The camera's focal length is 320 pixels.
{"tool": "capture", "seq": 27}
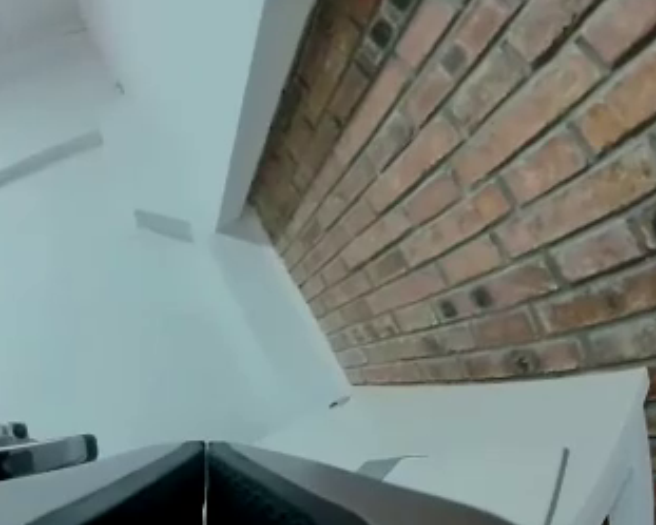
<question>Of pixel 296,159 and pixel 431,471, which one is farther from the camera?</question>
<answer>pixel 296,159</answer>
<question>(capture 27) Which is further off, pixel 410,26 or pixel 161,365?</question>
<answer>pixel 161,365</answer>
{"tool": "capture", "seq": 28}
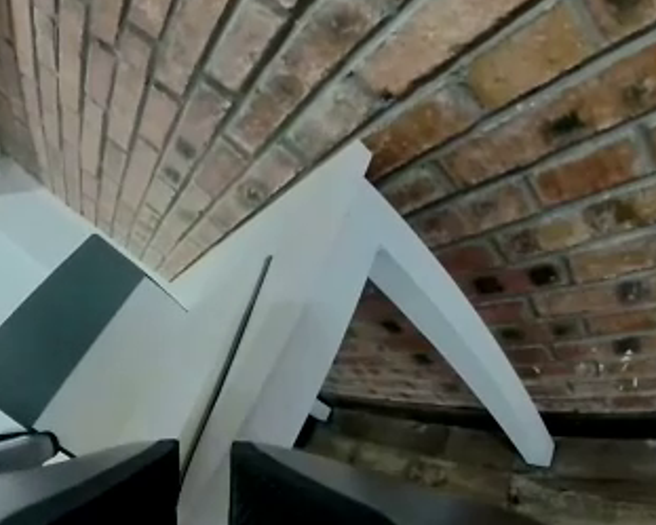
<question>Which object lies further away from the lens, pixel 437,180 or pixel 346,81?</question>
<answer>pixel 437,180</answer>
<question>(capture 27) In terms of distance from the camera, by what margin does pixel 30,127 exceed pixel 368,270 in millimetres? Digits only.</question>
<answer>232</answer>
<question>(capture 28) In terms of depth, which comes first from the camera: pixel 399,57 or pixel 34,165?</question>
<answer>pixel 399,57</answer>
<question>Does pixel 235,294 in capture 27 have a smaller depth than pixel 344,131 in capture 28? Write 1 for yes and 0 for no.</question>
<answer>0</answer>
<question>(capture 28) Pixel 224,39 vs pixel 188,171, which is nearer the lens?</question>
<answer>pixel 224,39</answer>
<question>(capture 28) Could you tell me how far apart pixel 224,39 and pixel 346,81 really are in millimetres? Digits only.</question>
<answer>133</answer>
